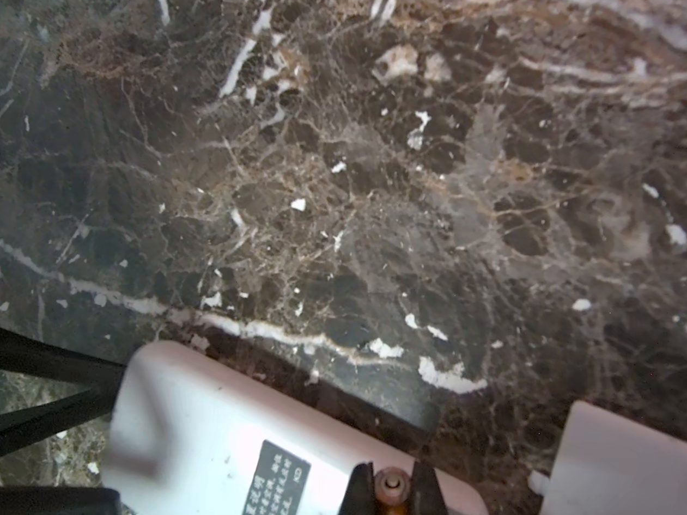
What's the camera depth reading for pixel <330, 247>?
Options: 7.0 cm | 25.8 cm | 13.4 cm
13.4 cm
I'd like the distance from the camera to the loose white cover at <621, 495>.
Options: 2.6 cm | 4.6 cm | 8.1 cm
8.1 cm
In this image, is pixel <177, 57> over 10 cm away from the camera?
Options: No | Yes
Yes
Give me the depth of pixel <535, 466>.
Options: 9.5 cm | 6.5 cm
9.5 cm
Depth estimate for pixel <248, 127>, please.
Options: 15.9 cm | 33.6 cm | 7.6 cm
15.9 cm
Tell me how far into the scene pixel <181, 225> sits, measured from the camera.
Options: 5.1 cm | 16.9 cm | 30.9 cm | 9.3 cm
16.9 cm
